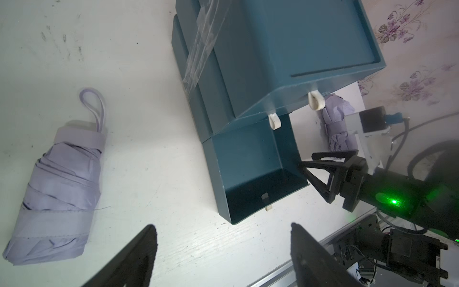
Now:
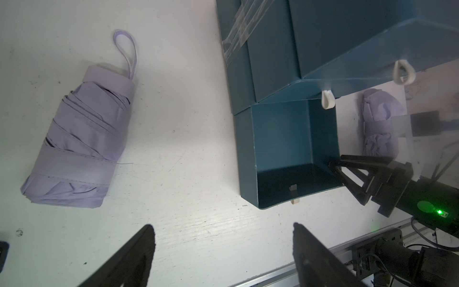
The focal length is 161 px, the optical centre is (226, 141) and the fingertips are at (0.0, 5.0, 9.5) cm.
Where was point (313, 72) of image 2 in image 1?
[243, 113]
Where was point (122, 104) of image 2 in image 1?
[93, 156]
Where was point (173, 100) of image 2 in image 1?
[143, 141]
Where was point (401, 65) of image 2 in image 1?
[313, 95]
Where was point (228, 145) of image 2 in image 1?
[201, 170]
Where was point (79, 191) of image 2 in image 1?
[59, 245]
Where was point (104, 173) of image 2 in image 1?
[82, 223]
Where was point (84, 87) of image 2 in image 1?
[55, 148]
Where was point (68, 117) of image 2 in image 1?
[42, 180]
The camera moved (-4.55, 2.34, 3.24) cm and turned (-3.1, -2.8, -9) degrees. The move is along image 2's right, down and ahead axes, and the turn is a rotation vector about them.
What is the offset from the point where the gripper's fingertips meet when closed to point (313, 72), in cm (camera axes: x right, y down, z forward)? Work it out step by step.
Same point in image 1: (243, 113)
Lens distortion: small
Without the rotation = (243, 113) rotated by (3.1, 2.8, 9) degrees = (256, 107)
Parallax in x = 256 − 313 = -57 px
Pixels from centre = 256 − 226 = 30 px
Depth = (focal length × move right − pixels from centre × move ahead) ÷ parallax = (161 × (-4.55) − 30 × 3.24) ÷ (-57) = (-732.55 − 97.2) ÷ (-57) = -829.75 ÷ (-57) = 14.6 cm
Right of the camera ≈ 7.9 cm
Down from the camera ≈ -5.9 cm
Offset = (right, down, depth) − fingertips = (7.9, -5.9, 14.6) − (0.0, 5.0, 9.5) = (7.9, -10.9, 5.1) cm
Between the fingers? no
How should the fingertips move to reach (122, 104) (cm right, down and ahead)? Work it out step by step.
Same point in image 1: (93, 156)
Lens distortion: small, but non-square pixels can throw off triangulation
Depth by eye ≈ 21.2 cm
Right of the camera ≈ -13.7 cm
Down from the camera ≈ -4.6 cm
Offset = (right, down, depth) − fingertips = (-13.7, -4.6, 21.2) − (0.0, 5.0, 9.5) = (-13.7, -9.6, 11.7) cm
Between the fingers? no
